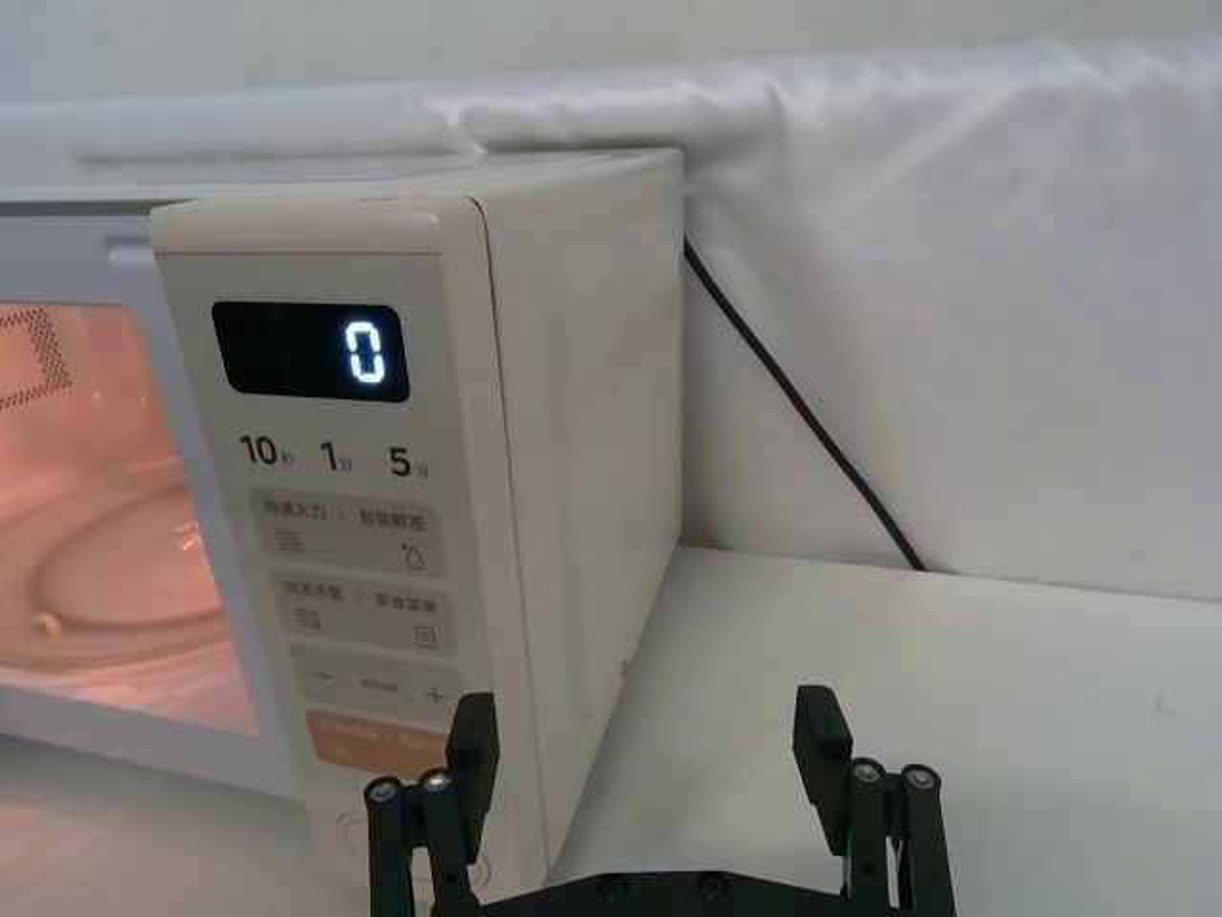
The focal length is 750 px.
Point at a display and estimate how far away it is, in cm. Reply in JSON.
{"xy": [281, 348], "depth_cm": 18.7}
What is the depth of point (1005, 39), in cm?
44.1
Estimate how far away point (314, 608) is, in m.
0.222
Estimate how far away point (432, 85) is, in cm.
44.5
